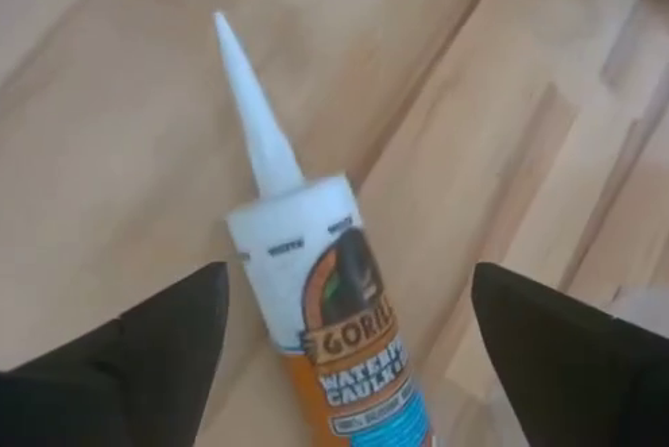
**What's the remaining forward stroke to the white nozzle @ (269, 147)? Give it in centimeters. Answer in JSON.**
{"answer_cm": 6.2}

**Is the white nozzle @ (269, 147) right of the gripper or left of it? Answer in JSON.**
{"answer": "left"}

